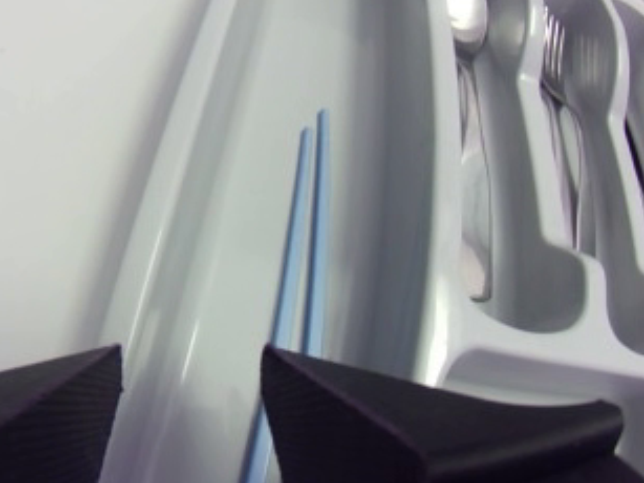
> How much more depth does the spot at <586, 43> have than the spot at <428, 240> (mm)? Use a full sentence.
Compared with the spot at <428, 240>, the spot at <586, 43> is farther from the lens by 105 mm.
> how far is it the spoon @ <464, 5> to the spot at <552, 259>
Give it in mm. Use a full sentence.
The spoon @ <464, 5> and the spot at <552, 259> sit about 154 mm from each other.
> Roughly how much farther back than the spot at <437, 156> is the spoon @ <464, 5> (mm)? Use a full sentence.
The depth of the spoon @ <464, 5> minus the depth of the spot at <437, 156> comes out to 91 mm.
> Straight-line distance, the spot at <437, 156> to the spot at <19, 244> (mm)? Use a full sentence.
The spot at <19, 244> lies at a distance from the spot at <437, 156> of about 153 mm.
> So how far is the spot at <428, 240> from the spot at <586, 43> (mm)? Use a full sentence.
From the spot at <428, 240> to the spot at <586, 43> it is 210 mm.
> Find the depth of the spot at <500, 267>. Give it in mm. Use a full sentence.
In this image, the depth of the spot at <500, 267> is roughly 196 mm.
